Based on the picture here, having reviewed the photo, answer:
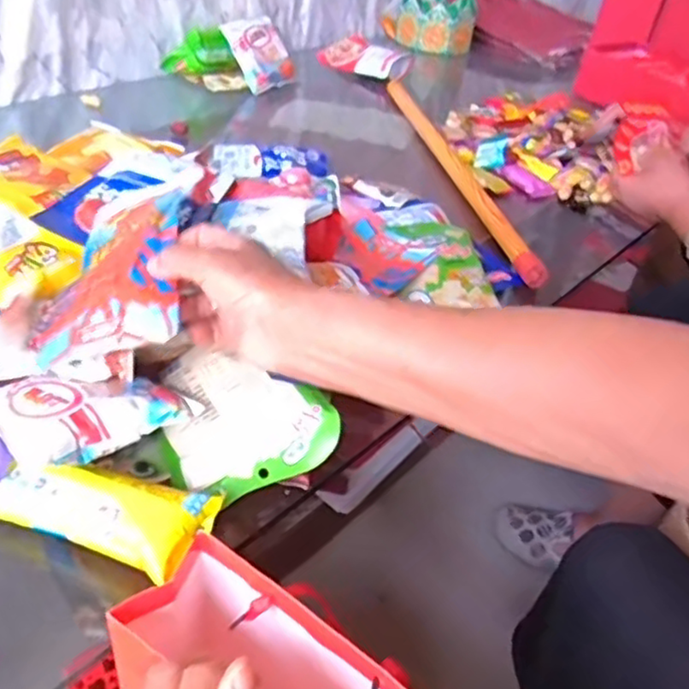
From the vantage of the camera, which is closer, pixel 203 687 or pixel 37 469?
pixel 203 687

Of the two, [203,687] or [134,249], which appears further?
[134,249]

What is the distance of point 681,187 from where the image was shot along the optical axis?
2.745 feet

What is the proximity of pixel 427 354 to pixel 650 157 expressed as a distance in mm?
726

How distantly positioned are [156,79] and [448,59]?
0.634 meters

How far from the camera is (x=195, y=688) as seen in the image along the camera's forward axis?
29.3 cm

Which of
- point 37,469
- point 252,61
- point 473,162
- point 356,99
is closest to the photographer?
point 37,469

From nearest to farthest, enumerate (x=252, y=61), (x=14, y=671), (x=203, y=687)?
1. (x=203, y=687)
2. (x=14, y=671)
3. (x=252, y=61)

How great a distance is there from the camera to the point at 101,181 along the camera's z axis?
586 millimetres

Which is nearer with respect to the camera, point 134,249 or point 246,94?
point 134,249

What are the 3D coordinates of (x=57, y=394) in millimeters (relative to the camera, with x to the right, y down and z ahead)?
(-190, 33, 446)

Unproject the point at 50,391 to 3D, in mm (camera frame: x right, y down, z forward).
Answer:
(-197, 32, 452)

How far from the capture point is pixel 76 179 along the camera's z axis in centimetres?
62.9

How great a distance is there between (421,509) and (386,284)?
48.8 centimetres

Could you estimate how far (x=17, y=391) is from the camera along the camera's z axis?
458 millimetres

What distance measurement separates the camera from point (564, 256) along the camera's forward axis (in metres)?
1.669

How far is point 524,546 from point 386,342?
2.544 feet

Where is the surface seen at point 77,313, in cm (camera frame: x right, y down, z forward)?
(-17.2, -2.0, 43.5)

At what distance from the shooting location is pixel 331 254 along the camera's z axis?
2.150 ft

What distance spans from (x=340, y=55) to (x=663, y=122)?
0.626 metres

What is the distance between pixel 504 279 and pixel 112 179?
42.7cm

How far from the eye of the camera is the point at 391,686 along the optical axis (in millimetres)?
343

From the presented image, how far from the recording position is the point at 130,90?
3.848 ft
